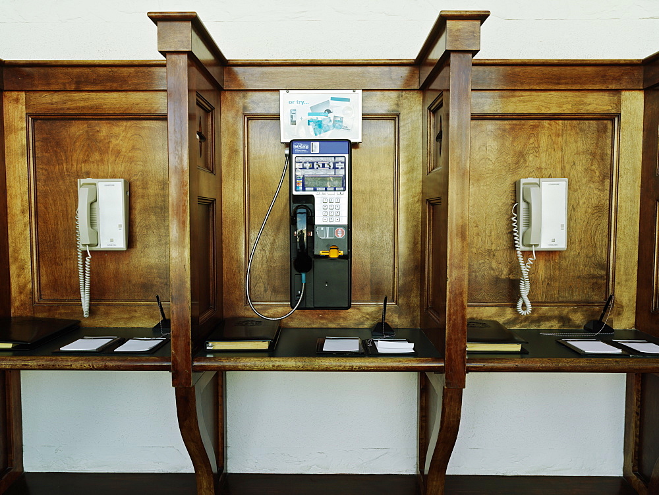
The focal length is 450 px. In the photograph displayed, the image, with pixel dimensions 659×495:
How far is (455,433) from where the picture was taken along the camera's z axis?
5.34 feet

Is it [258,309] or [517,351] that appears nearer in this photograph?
[517,351]

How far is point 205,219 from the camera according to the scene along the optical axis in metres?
1.86

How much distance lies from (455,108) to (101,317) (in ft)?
5.87

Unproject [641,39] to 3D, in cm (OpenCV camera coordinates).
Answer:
(143, -95, 206)

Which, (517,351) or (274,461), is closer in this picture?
(517,351)

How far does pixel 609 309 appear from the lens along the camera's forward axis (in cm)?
205

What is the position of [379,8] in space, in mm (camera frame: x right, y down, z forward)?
(230, -1101, 2074)

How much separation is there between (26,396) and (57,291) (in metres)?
0.60

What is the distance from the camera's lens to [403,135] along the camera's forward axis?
80.0 inches

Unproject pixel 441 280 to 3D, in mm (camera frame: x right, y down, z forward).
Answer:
(401, 118, 1604)

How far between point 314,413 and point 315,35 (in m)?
1.81

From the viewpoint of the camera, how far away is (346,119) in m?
2.01

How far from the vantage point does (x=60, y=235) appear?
2088 mm

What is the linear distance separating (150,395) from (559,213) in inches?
82.9

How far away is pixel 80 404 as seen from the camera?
2227 millimetres

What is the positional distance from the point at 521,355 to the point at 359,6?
167 centimetres

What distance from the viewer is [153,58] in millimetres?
2088

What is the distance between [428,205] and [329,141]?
0.50 m

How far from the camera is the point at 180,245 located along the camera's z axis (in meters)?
1.53
